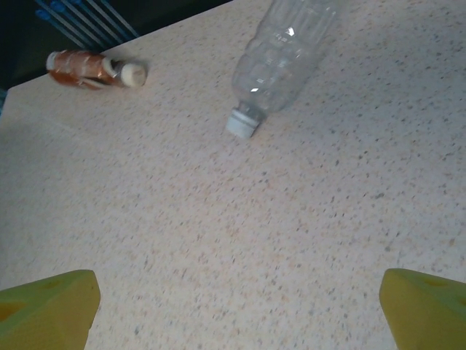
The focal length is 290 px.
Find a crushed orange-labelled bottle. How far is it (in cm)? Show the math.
Position in the image: (91, 69)
Endpoints: (93, 89), (98, 55)
Size in the image = √((98 - 93)² + (89 - 55)²) = 34 px
True size ≈ 5.1 cm
Depth = focal length · true size / size in the image = 290 · 5.1 / 34 = 43.5 cm
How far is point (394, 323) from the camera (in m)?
0.087
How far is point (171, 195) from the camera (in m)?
0.340
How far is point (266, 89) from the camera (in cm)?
27.3
